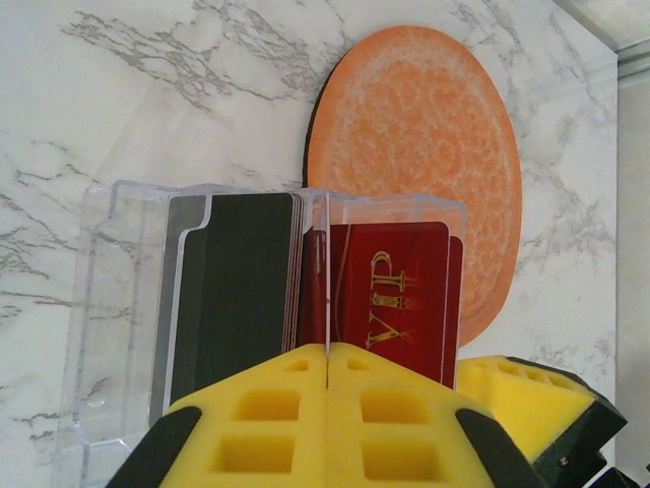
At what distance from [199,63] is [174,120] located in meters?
0.03

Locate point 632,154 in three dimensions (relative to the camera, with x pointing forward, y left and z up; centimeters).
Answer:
(49.2, -38.6, 11.0)

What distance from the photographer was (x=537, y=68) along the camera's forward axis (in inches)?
14.28

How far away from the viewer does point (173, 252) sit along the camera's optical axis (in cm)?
16.6

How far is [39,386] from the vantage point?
0.14 meters

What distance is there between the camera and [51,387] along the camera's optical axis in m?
0.15

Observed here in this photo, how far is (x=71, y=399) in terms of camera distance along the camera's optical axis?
150 millimetres

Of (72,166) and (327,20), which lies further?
(327,20)

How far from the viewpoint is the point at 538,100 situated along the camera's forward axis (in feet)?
1.19

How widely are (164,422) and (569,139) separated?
0.46 meters

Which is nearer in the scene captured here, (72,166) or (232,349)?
(232,349)

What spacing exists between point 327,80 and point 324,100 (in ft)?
0.04

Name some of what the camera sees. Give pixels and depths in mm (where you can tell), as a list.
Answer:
- orange plate [416,153]: 255 mm
- clear case [122,306]
- red card [400,296]: 105 mm

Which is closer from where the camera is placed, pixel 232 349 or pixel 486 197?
pixel 232 349

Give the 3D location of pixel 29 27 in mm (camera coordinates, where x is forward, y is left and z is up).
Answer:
(143, 107, 78)

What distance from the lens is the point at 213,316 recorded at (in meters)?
0.13

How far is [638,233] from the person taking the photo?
18.99 inches

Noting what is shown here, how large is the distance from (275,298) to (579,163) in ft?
1.39
